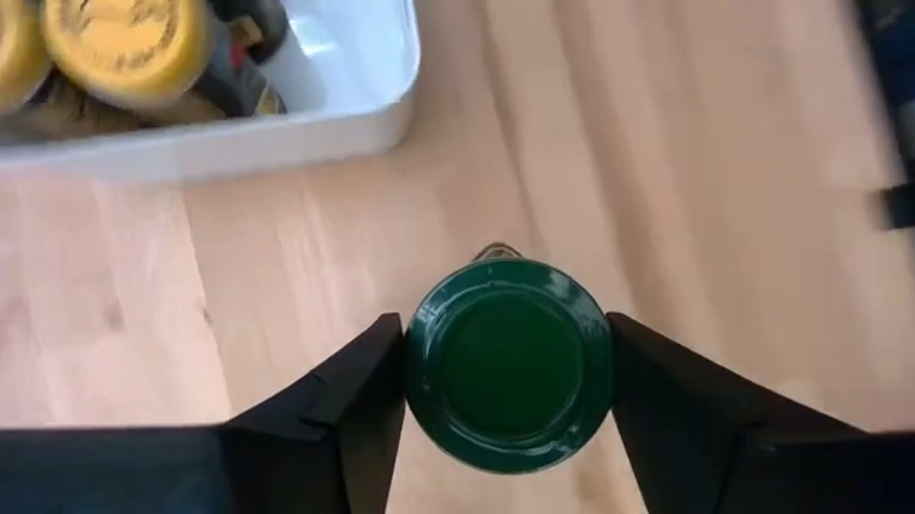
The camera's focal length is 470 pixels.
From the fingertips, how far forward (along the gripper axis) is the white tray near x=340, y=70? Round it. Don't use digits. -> nineteen centimetres
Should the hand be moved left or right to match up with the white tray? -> left
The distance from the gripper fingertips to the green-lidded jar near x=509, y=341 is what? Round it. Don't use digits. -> two centimetres
